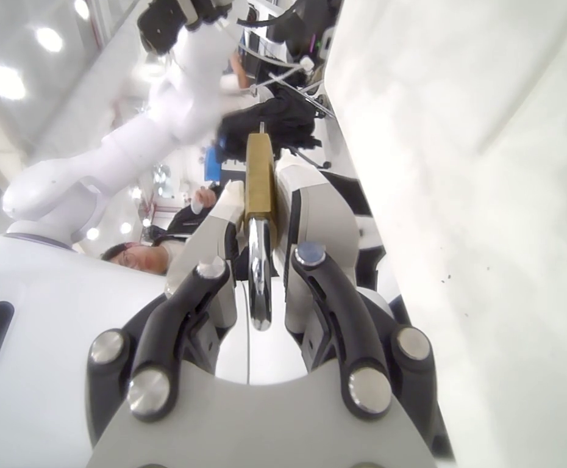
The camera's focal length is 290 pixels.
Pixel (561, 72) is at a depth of 14.5 cm.
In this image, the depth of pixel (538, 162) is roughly 16.4 cm.
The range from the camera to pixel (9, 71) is 289.3 cm.
